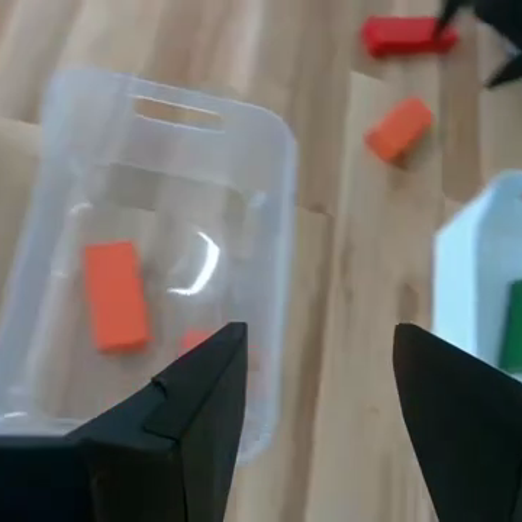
Taking error as where the robot ended minus where it should be, in image x increasing rightward: if it should be at the orange block located at (110, 258) but ended at the red block located at (393, 35), is the error positive or negative?
A) negative B) positive
-> B) positive
Of the red block located at (393, 35) or the orange block located at (110, 258), which one would someone be wrong to call the one on the left in this photo?
A) the red block B) the orange block
-> A) the red block
Sorting objects by depth in ascending order, with depth measured from the camera, which comes first, the red block located at (393, 35) or the orange block located at (110, 258)?
A) the orange block B) the red block
-> A) the orange block
